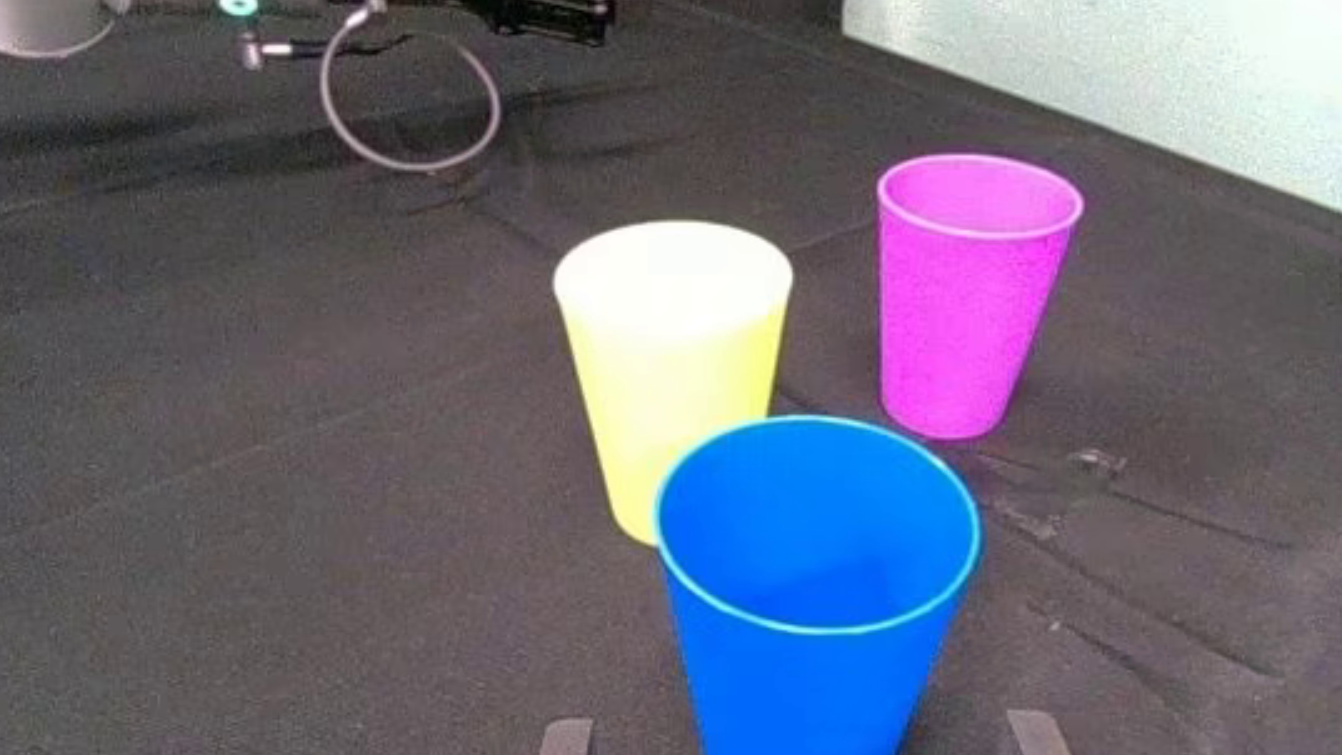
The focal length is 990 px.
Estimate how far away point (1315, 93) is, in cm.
72.3
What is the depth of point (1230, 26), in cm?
75.6
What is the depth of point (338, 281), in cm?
42.9
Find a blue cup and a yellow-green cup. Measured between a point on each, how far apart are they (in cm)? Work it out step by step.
Blue cup: at (818, 538), depth ≈ 23.5 cm
Yellow-green cup: at (673, 306), depth ≈ 28.5 cm
Difference in the image plane ≈ 7.5 cm
Depth difference = 28.5 - 23.5 = 5.0 cm
Distance = √(difference in the image plane² + depth difference²) = √(7.5² + 5.0²) = 9.0 cm
